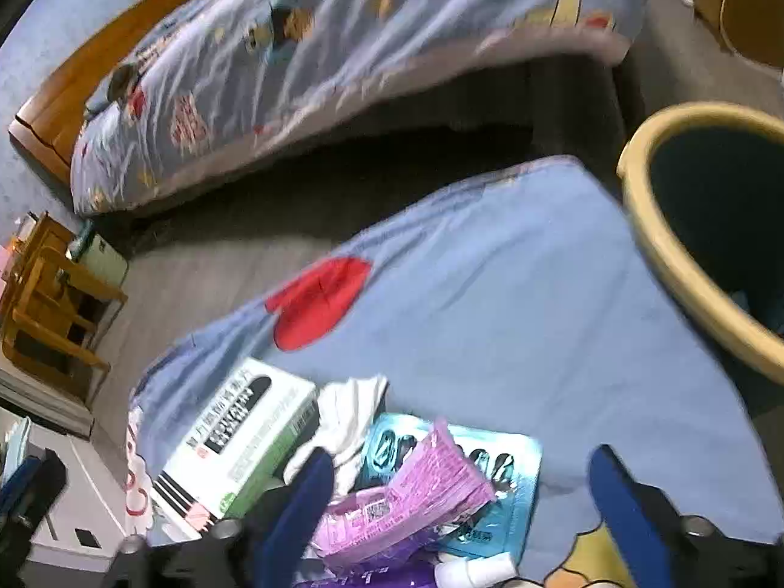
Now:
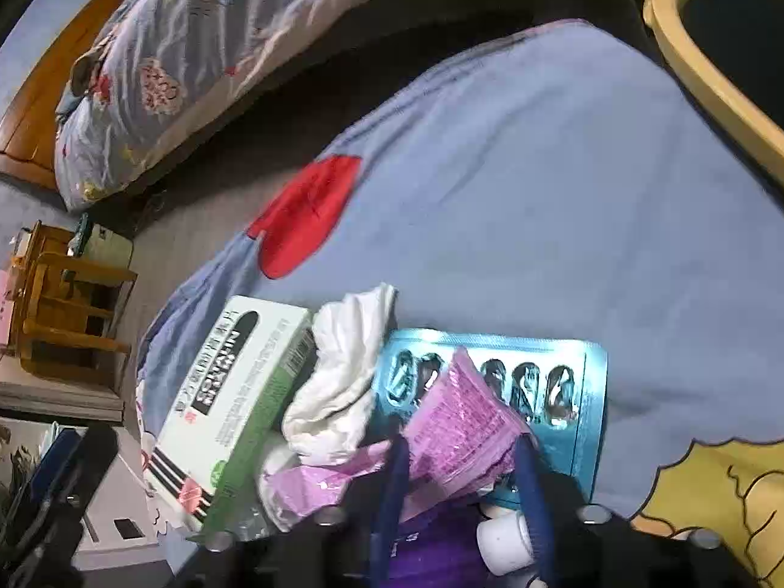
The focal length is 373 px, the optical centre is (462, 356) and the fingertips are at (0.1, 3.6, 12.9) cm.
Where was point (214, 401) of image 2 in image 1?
[226, 443]
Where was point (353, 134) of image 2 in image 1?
[366, 240]
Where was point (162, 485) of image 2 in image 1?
[168, 505]
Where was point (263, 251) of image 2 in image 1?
[278, 324]
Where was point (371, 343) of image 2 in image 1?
[364, 419]
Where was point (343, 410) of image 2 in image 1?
[337, 467]
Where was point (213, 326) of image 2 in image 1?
[226, 378]
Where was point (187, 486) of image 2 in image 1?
[196, 509]
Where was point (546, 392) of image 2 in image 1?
[493, 471]
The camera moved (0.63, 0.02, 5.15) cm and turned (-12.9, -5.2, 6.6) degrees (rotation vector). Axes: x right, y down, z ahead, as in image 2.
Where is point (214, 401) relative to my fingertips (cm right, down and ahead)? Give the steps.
In image 1: (226, 443)
Lens distortion: noticeable, but triangulation still works here
With the camera's turn undone = (226, 443) rotated by (12.9, 5.2, -6.6) degrees = (283, 378)
Parallax in x = 283 − 214 = 69 px
Pixels from centre = 283 − 462 = -179 px
Depth = (focal length × move right − pixels from centre × move ahead) ÷ parallax = (373 × 0.63 − (-179) × 5.15) ÷ 69 = (234.99 − (-921.85)) ÷ 69 = 1156.84 ÷ 69 = 16.8 cm
Right of the camera ≈ -13.4 cm
Down from the camera ≈ 2.4 cm
From the fingertips = (right, down, depth) − fingertips = (-13.4, 2.4, 16.8) − (0.1, 3.6, 12.9) = (-13.5, -1.2, 3.9) cm
Between the fingers? no
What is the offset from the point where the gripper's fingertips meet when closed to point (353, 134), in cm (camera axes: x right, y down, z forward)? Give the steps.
In image 1: (366, 240)
Lens distortion: too large to triangulate
Estimated depth ≈ 19.5 cm
Right of the camera ≈ -6.7 cm
Down from the camera ≈ -13.8 cm
From the fingertips = (right, down, depth) − fingertips = (-6.7, -13.8, 19.5) − (0.1, 3.6, 12.9) = (-6.8, -17.4, 6.6) cm
Between the fingers? no
